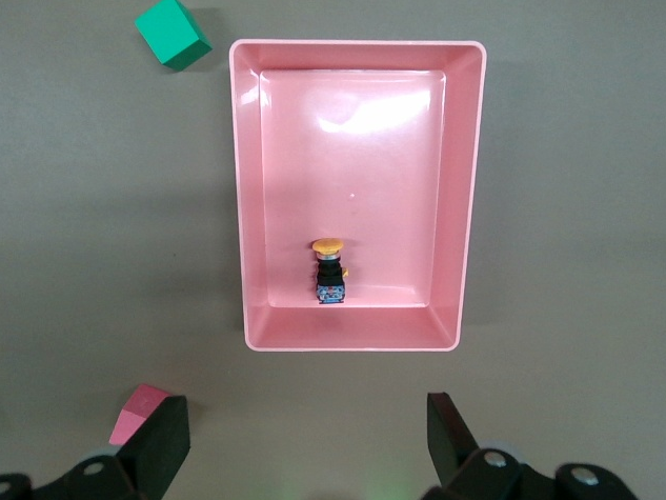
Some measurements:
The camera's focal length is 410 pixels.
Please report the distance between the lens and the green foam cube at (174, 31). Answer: approx. 41.8 cm
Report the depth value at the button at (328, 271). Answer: approx. 51.0 cm
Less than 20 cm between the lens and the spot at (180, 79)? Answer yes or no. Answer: no
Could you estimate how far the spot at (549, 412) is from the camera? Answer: approx. 60.2 cm
